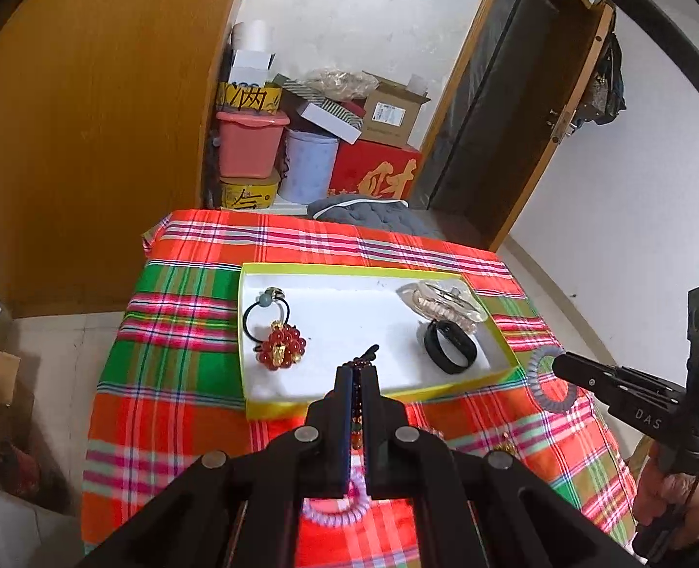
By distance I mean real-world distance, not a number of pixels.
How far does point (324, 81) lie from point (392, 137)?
1.309ft

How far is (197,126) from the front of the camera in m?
0.504

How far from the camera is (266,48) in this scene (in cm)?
66.5

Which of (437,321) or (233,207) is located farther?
(233,207)

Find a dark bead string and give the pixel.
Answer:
(367, 354)

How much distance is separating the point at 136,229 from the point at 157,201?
99 mm

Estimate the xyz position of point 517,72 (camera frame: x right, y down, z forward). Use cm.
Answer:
(108.0, -140.6, 136.2)

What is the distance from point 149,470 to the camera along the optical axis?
5.69 inches

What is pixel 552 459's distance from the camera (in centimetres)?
23.2

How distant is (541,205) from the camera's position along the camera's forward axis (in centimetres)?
171.5

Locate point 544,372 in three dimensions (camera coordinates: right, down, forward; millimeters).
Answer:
(266, 119, 332)

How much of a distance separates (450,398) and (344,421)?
0.755 feet

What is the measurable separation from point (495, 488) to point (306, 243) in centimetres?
37.5

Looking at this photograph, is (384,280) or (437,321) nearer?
(437,321)

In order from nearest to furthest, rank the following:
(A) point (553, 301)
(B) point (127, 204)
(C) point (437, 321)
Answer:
(C) point (437, 321), (B) point (127, 204), (A) point (553, 301)

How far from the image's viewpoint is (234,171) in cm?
83.7

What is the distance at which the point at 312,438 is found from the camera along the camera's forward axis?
6.9 centimetres

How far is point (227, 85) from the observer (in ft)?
2.209

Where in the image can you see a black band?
(450, 346)
